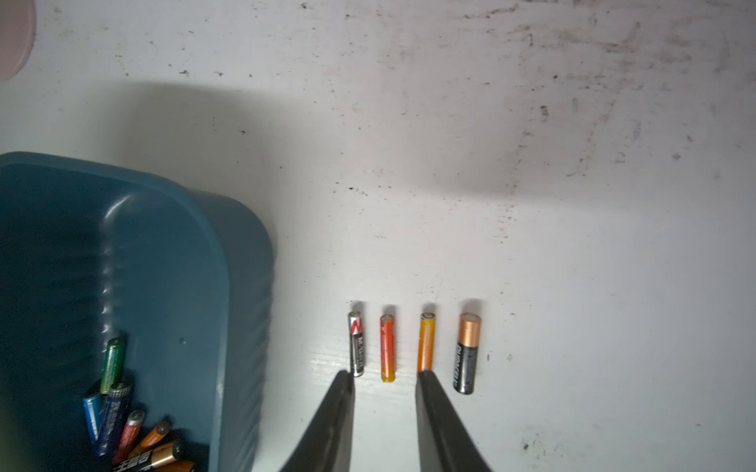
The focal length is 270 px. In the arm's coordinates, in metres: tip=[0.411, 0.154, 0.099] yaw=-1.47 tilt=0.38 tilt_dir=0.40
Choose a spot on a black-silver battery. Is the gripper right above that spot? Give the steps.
Black-silver battery: at (355, 317)
Spot straight below the gripper: (394, 299)
Error right in the picture: about -0.026 m
Error up in the picture: about -0.010 m
Picture right, in the arm's axes = (cos(yaw), sin(yaw)) = (cos(-1.47), sin(-1.47)) = (0.101, -0.995)
Picture up, in the arm's axes = (-sin(yaw), cos(yaw)) = (0.995, 0.101)
Move = error right * picture right + error up * picture up = -0.026 * (0.101, -0.995) + (-0.010) * (0.995, 0.101) = (-0.013, 0.025) m
Target = tip + move = (0.411, 0.154) + (-0.013, 0.025) = (0.398, 0.179) m
Length of the move = sqrt((-0.013)^2 + 0.025^2) = 0.028 m
Lined up (within 0.02 m)? 0.028 >= 0.02, so no
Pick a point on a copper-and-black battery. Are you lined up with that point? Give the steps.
Copper-and-black battery: at (466, 359)
Spot straight below the gripper: (394, 299)
Error right in the picture: about 0.048 m
Error up in the picture: about -0.031 m
Picture right, in the arm's axes = (cos(yaw), sin(yaw)) = (cos(-1.47), sin(-1.47)) = (0.101, -0.995)
Picture up, in the arm's axes = (-sin(yaw), cos(yaw)) = (0.995, 0.101)
Move = error right * picture right + error up * picture up = 0.048 * (0.101, -0.995) + (-0.031) * (0.995, 0.101) = (-0.026, -0.051) m
Target = tip + move = (0.411, 0.154) + (-0.026, -0.051) = (0.385, 0.103) m
Length of the move = sqrt((-0.026)^2 + (-0.051)^2) = 0.057 m
Lined up (within 0.02 m)? 0.057 >= 0.02, so no
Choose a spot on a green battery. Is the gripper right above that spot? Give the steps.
Green battery: at (116, 345)
Spot straight below the gripper: (394, 299)
Error right in the picture: about -0.217 m
Error up in the picture: about -0.043 m
Picture right, in the arm's axes = (cos(yaw), sin(yaw)) = (cos(-1.47), sin(-1.47)) = (0.101, -0.995)
Picture up, in the arm's axes = (-sin(yaw), cos(yaw)) = (0.995, 0.101)
Move = error right * picture right + error up * picture up = -0.217 * (0.101, -0.995) + (-0.043) * (0.995, 0.101) = (-0.065, 0.212) m
Target = tip + move = (0.411, 0.154) + (-0.065, 0.212) = (0.346, 0.366) m
Length of the move = sqrt((-0.065)^2 + 0.212^2) = 0.222 m
Lined up (within 0.02 m)? 0.222 >= 0.02, so no
